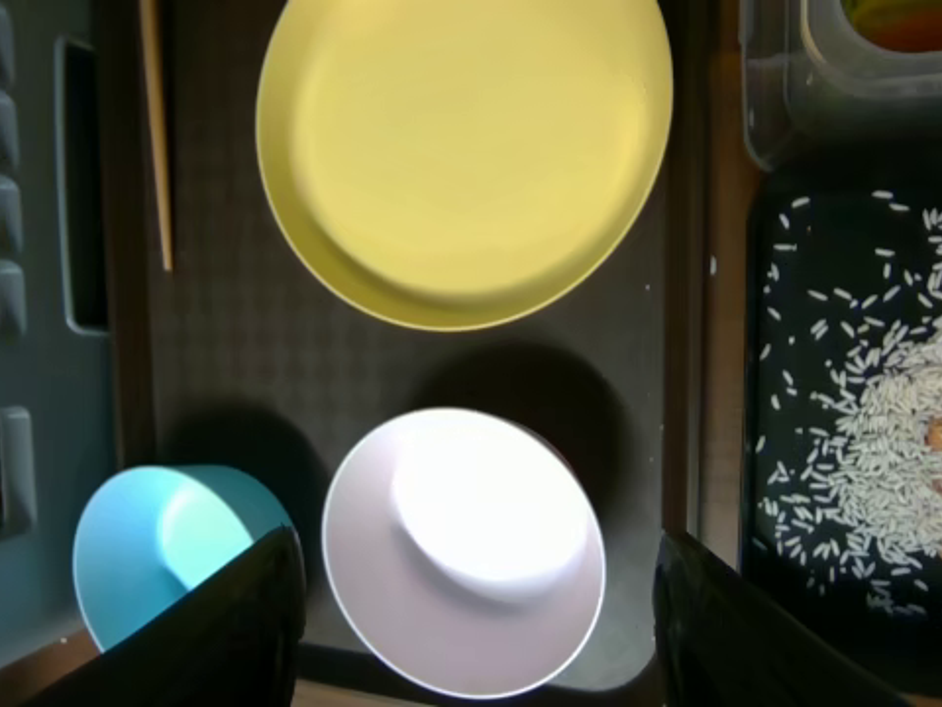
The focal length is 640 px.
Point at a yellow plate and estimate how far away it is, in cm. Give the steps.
Position in the image: (462, 116)
Opposite edges: (260, 164), (658, 164)
Size in the image = 658 − 260 = 398 px
Actual size ≈ 17.9 cm
Distance from the camera = focal length × actual size / size in the image = 640 × 17.9 / 398 = 28.8 cm
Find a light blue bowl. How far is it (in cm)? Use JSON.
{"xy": [173, 519], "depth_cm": 35.0}
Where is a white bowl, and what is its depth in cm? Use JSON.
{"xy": [462, 527], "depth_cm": 30.0}
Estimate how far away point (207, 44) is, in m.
0.322
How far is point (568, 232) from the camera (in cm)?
27.3
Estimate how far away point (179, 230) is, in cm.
33.7
